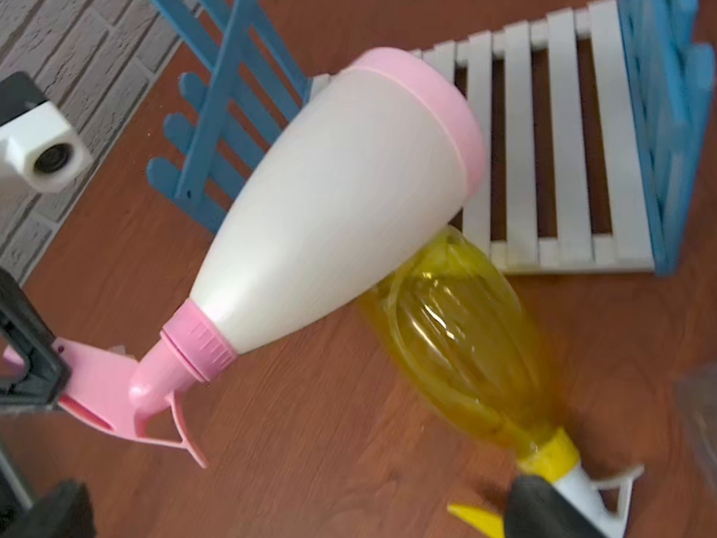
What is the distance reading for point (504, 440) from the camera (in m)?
0.297

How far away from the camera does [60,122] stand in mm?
223

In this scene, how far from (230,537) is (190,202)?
0.790 feet

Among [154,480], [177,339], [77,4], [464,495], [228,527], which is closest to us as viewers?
[177,339]

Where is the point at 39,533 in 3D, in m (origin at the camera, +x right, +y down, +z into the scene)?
(-0.050, 0.038, 0.075)

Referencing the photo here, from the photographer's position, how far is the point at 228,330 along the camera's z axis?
0.197 meters

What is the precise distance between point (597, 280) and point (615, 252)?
2.2cm

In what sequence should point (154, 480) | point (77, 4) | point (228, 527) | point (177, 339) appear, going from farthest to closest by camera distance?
point (77, 4), point (154, 480), point (228, 527), point (177, 339)

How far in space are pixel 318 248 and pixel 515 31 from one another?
0.336m

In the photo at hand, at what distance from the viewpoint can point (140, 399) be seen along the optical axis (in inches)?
7.69

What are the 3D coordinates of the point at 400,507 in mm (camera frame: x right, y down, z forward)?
(25, 147, 349)

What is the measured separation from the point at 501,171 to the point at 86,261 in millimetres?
500

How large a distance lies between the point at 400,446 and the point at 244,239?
22.2cm

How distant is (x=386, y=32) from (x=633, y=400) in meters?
0.390

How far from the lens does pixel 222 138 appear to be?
1.275ft

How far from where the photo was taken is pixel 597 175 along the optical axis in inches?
14.61

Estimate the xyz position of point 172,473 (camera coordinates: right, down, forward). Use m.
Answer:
(-0.164, 0.164, 0.427)

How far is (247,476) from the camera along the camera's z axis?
40.0 centimetres

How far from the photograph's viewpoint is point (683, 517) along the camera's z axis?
295mm

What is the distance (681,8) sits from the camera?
20.7 centimetres

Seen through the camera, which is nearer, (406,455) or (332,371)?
(406,455)

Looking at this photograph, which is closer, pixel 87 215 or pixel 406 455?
pixel 406 455

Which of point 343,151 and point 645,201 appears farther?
point 645,201
